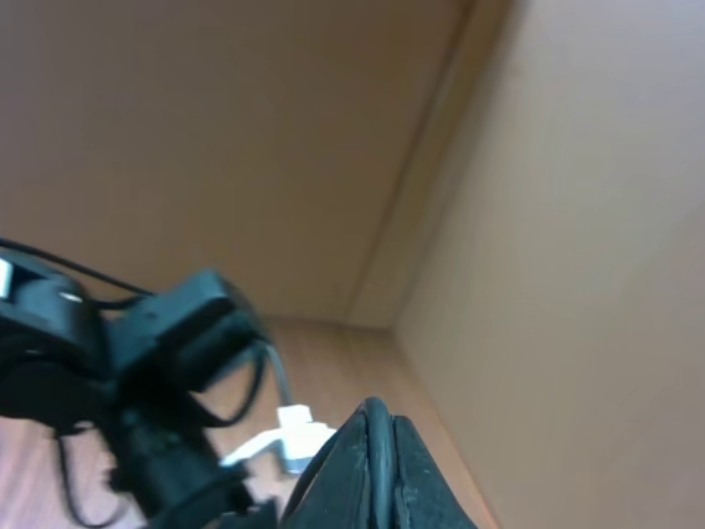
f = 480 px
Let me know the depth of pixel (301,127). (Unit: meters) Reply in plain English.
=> Roughly 0.772 m.
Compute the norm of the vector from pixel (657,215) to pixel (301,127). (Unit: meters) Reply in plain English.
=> About 0.524 m.
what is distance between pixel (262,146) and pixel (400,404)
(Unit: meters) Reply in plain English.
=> My estimate is 0.487 m.
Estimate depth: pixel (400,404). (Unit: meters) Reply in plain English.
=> 0.815 m.
